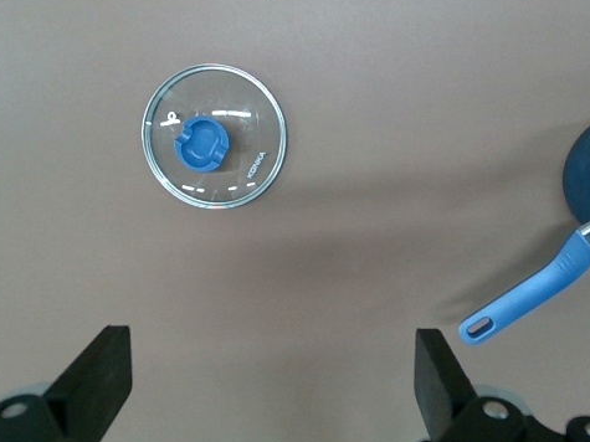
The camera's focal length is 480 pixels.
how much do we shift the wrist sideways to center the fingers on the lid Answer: left by 8.8 cm
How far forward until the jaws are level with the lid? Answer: ~35.9 cm
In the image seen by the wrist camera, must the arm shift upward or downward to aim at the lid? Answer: up
